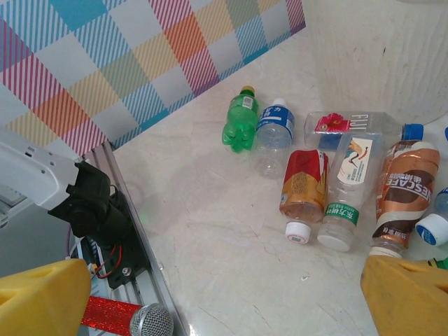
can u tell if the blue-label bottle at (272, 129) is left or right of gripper Compared with the jaws, the blue-label bottle at (272, 129) is off to the right.
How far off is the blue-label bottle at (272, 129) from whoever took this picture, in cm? In camera coordinates, the blue-label bottle at (272, 129) has a depth of 46 centimetres.
